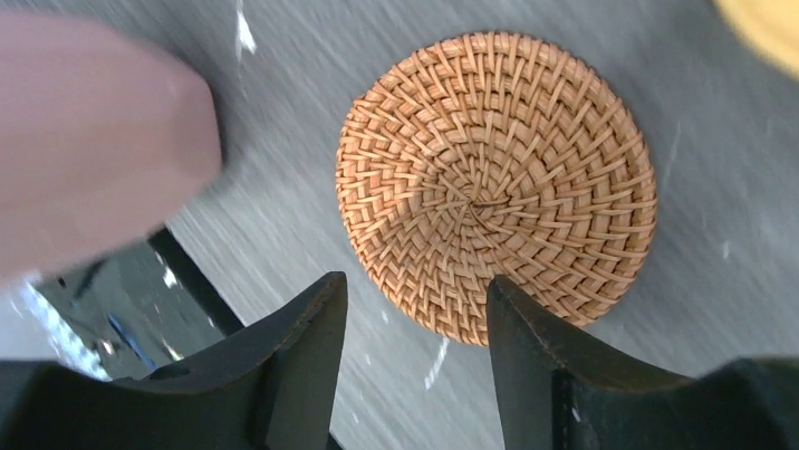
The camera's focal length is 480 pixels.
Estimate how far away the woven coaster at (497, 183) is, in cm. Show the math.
Actual size ~ 9.5 cm
Edge pixels: (342, 216), (648, 155)
Size in the image = sqrt((648 - 342)**2 + (216 - 155)**2) = 312 px
Depth = focal length * actual size / size in the image = 480 * 9.5 / 312 = 14.6 cm
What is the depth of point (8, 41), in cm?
12.4
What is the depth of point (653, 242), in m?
0.133
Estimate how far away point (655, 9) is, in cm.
11.6
